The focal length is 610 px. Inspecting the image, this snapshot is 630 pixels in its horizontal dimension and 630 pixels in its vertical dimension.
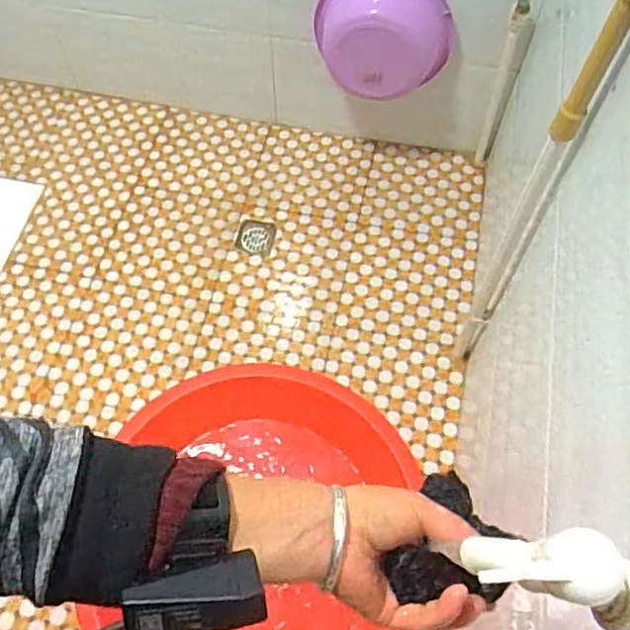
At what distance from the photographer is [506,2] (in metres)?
1.252

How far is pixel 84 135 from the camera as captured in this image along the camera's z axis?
1672mm

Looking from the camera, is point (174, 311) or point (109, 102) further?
point (109, 102)

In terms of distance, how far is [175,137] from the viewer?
167.5 centimetres

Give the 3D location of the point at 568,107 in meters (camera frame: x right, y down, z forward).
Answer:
(0.307, -0.252, 0.748)

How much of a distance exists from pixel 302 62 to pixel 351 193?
0.360 m

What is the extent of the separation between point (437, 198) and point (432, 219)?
64 mm

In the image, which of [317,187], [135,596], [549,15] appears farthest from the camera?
[317,187]

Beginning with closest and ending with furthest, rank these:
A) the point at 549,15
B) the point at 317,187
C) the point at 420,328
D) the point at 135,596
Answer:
the point at 135,596 → the point at 549,15 → the point at 420,328 → the point at 317,187

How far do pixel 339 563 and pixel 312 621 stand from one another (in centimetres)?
84.5

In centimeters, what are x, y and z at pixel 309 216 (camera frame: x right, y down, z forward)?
(-1.5, -25.3, 155.2)

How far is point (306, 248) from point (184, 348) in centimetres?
38.9

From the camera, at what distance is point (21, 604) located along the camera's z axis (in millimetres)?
1122

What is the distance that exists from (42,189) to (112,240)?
260 millimetres

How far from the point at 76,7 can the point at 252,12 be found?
0.479 meters

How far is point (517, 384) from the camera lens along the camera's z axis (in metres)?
1.308

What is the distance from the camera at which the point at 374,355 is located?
4.489 ft

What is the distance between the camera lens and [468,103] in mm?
1492

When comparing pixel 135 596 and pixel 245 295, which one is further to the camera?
pixel 245 295

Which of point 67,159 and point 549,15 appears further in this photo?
point 67,159

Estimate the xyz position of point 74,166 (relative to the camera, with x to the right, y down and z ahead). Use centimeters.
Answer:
(-65.5, -40.5, 163.6)

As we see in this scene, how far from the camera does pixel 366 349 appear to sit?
1375 mm

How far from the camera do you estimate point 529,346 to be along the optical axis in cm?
134.9
